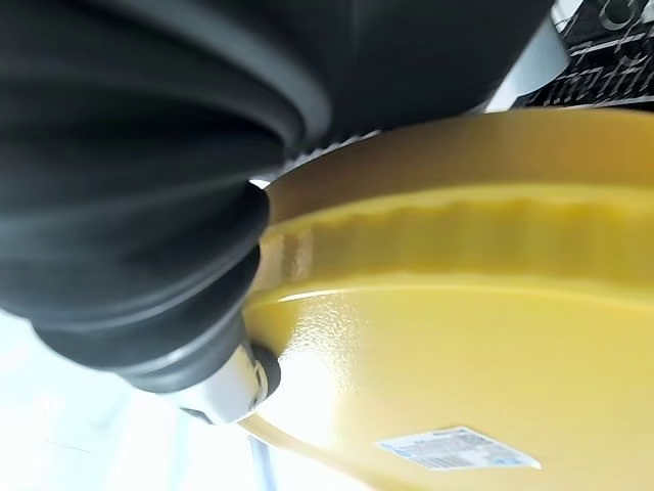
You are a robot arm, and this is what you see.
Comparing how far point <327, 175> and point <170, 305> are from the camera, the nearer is point <170, 305>.
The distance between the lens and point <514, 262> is 2.4 in.
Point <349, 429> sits 7.0 in from the camera.
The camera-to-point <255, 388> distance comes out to 4.5 in.
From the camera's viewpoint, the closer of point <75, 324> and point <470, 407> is point <75, 324>.
